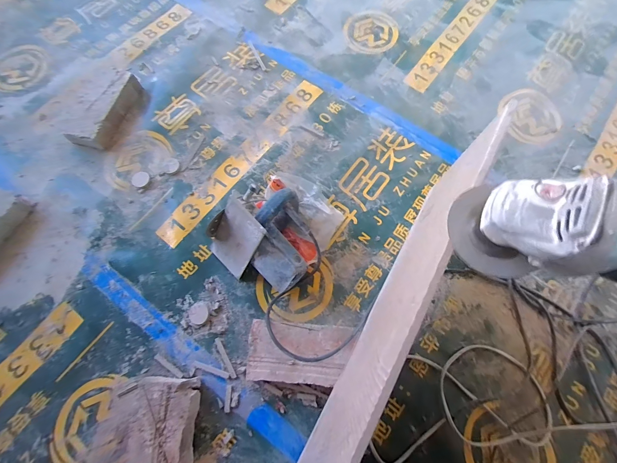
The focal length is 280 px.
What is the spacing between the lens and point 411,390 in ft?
1.79

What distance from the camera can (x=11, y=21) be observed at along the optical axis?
2.827 ft

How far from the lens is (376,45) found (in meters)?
0.83

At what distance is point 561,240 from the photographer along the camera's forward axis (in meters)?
0.22

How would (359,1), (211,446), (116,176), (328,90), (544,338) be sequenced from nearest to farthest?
(211,446), (544,338), (116,176), (328,90), (359,1)

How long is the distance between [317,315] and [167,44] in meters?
0.88

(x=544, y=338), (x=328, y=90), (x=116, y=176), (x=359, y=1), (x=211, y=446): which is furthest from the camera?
(x=359, y=1)

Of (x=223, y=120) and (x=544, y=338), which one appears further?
(x=223, y=120)

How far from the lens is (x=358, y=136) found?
2.377ft

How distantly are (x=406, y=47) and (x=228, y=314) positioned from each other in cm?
86.5

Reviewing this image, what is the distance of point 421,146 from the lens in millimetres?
721

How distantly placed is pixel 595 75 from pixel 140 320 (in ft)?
4.39

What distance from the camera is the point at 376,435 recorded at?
52.3 cm

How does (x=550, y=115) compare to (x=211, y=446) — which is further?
(x=550, y=115)

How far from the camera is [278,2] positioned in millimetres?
878

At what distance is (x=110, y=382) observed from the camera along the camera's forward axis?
0.56m

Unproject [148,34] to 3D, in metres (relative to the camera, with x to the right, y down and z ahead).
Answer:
(-0.475, -0.586, 0.842)

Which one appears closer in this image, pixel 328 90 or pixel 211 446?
pixel 211 446

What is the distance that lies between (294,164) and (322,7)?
1.844ft

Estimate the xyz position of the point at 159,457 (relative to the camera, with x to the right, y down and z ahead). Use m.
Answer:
(-0.250, 0.378, 0.475)

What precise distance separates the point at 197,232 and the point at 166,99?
0.40m

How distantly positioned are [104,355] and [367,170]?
0.70 metres

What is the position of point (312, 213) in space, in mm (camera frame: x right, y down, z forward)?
(9, -39, 615)
